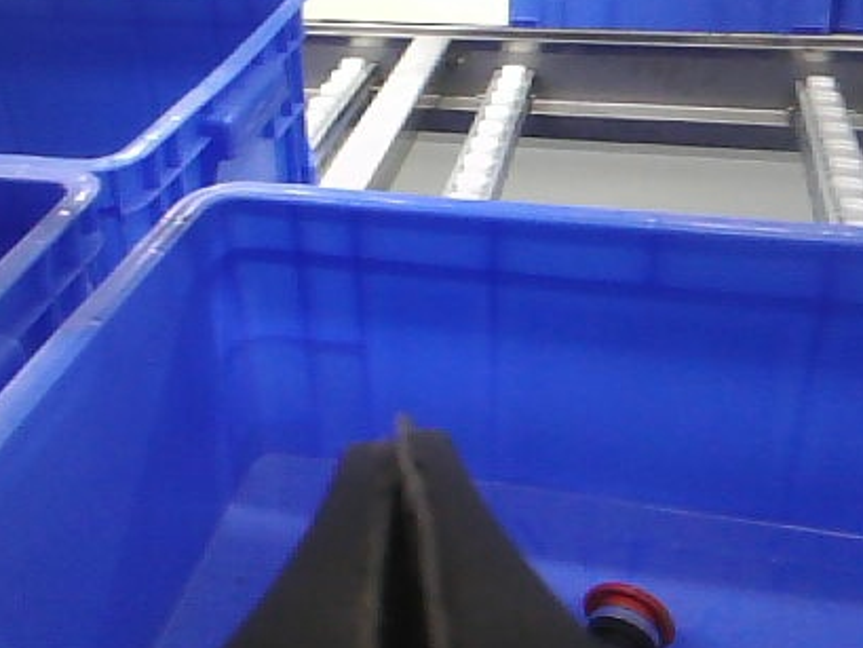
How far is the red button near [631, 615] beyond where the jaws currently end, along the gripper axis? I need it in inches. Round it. 10 inches
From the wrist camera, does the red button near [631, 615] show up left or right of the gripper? right
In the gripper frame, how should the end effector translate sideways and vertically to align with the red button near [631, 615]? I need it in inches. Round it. right: 4 inches, then down: 9 inches
